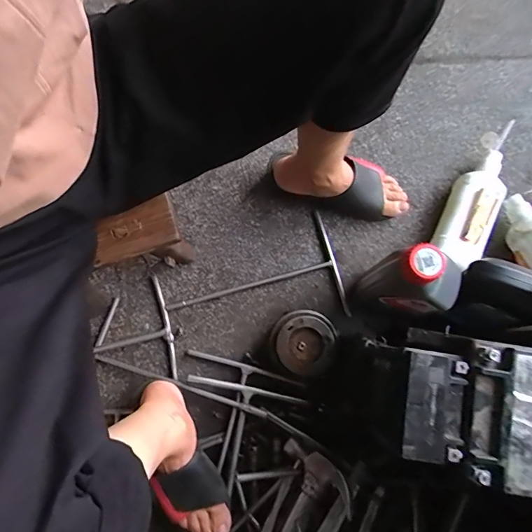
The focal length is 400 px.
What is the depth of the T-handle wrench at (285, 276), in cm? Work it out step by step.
Opposite edges: (166, 308), (351, 313)
Physical size parallel to the image plane ≈ 30.9 cm
Size in the image = √((351 - 166)² + (313 - 308)²) = 185 px
Depth = focal length · physical size / size in the image = 400 · 30.9 / 185 = 66.8 cm
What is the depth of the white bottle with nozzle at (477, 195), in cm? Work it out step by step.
Opposite edges: (514, 119), (457, 265)
Physical size parallel to the image plane ≈ 26.2 cm
Size in the image = √((514 - 457)² + (265 - 119)²) = 157 px
Depth = focal length · physical size / size in the image = 400 · 26.2 / 157 = 66.8 cm
